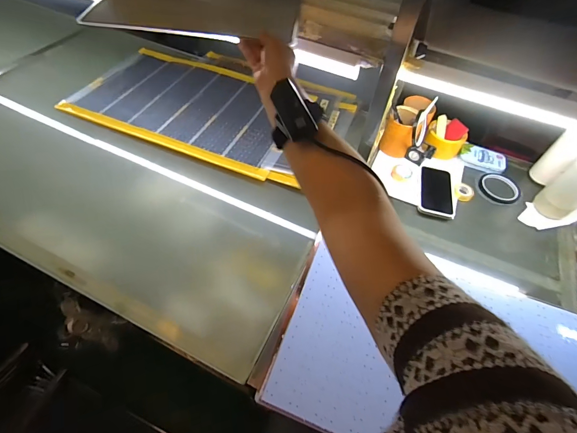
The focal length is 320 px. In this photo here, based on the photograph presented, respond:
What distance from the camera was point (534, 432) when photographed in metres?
0.170

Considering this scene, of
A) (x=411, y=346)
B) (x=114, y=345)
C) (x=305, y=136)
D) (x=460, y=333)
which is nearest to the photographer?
(x=460, y=333)

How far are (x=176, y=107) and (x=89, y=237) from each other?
16.21 inches

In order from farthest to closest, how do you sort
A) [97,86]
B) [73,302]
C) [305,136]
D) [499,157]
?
[97,86] → [499,157] → [73,302] → [305,136]

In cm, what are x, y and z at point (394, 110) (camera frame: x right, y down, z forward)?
(25.3, -25.3, 76.3)

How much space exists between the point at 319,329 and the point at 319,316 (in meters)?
0.023

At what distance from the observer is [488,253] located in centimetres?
72.9

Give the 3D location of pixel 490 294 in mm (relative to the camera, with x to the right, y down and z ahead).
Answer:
(383, 148, 611)

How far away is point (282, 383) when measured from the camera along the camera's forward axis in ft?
1.637

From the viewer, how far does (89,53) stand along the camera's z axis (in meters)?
1.083

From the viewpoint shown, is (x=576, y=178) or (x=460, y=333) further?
(x=576, y=178)

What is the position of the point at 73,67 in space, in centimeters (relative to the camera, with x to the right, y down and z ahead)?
(-72.9, -50.5, 108.1)

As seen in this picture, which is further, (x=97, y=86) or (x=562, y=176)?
(x=97, y=86)

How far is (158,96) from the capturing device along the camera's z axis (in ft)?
3.016

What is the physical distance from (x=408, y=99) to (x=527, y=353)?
0.749 metres

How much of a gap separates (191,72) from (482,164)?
869mm

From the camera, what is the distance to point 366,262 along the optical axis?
1.041 ft

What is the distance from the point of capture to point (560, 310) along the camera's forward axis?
1.986ft

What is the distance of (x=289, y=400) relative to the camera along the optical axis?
48.6cm

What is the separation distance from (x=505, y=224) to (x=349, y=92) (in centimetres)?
55.6

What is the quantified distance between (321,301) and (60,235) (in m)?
0.562

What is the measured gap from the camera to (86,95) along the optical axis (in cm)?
87.7

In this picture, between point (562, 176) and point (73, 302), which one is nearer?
point (73, 302)
